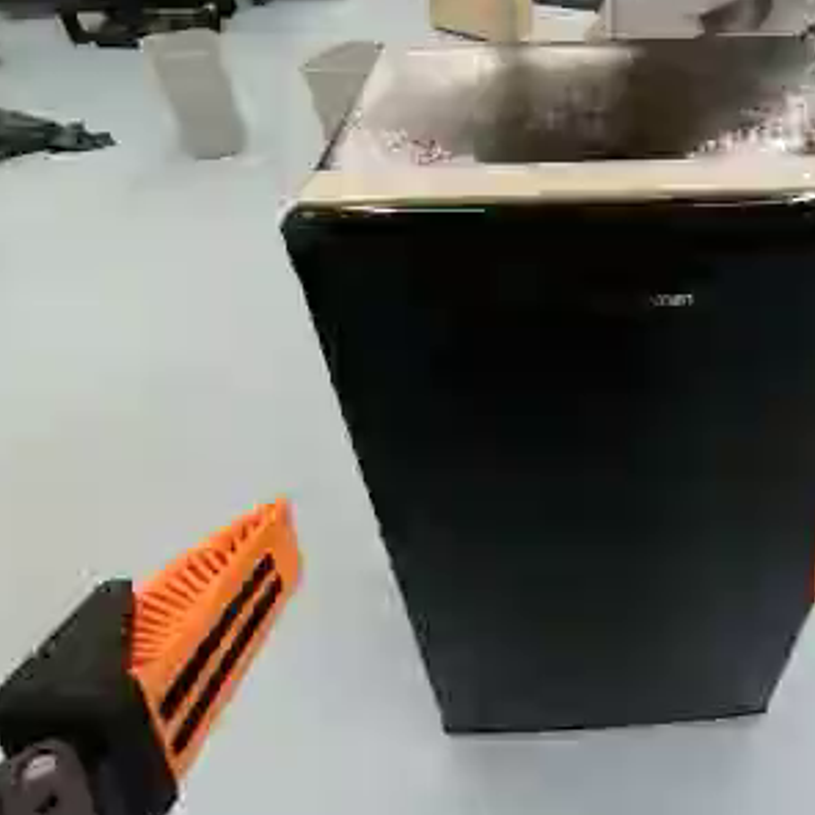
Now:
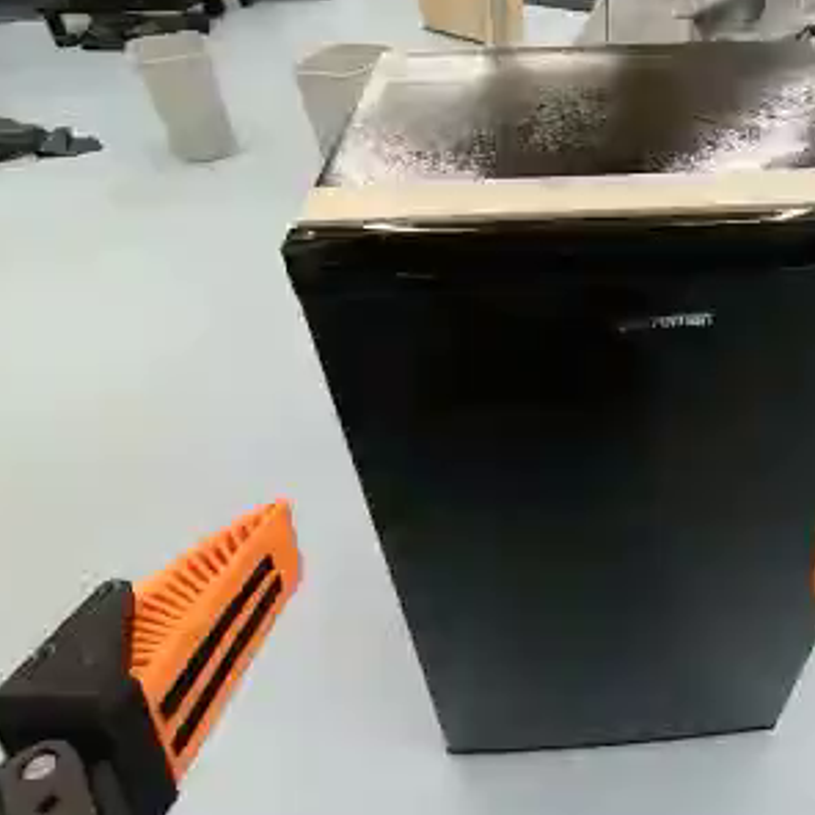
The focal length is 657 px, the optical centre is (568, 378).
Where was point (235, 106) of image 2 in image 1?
[246, 103]
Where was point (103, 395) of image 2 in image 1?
[113, 384]
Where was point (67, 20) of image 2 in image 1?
[82, 18]
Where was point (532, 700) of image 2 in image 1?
[526, 681]
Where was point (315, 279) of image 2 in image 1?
[313, 257]
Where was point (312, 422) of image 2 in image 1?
[317, 412]
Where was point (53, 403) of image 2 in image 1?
[64, 391]
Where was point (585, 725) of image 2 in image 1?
[577, 707]
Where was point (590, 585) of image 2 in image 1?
[580, 564]
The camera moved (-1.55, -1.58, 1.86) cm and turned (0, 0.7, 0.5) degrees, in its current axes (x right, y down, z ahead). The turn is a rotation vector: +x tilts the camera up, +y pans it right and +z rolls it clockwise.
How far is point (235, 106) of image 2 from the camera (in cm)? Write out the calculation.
Same point in image 1: (246, 103)
Lens distortion: small
Corrected for the turn = (246, 103) rotated by (0, -0.7, -0.5) degrees = (234, 104)
Parallax in y = 104 - 106 = -2 px, too small to triangulate
Depth ≈ 297.3 cm
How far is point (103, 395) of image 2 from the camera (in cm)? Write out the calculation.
Same point in image 1: (113, 384)
Lens distortion: small
Corrected for the turn = (113, 384) rotated by (0, -0.7, -0.5) degrees = (101, 388)
Parallax in y = 388 - 395 = -7 px, too small to triangulate
Depth ≈ 151.1 cm
